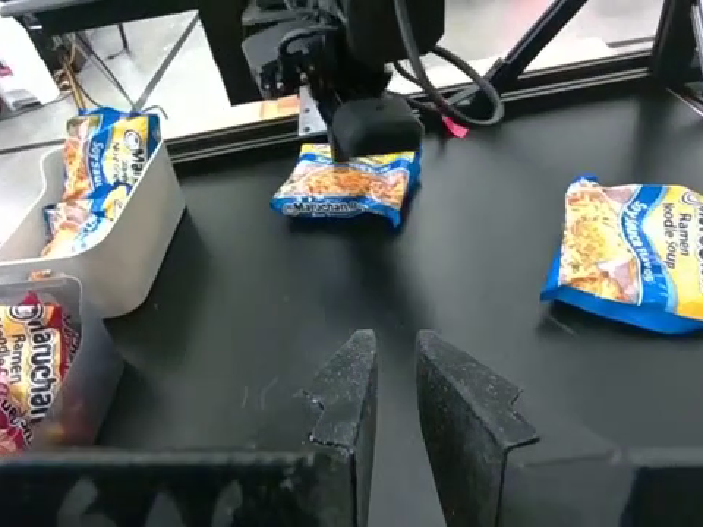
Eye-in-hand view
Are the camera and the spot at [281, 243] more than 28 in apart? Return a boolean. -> False
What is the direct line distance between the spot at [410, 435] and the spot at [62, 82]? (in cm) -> Approx. 410.7 cm.
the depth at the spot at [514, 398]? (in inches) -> Approx. 2.8 in.
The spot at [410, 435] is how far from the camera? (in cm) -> Approx. 29.5 cm.
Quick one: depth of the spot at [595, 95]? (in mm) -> Approx. 560 mm.
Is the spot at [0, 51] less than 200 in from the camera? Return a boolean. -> True
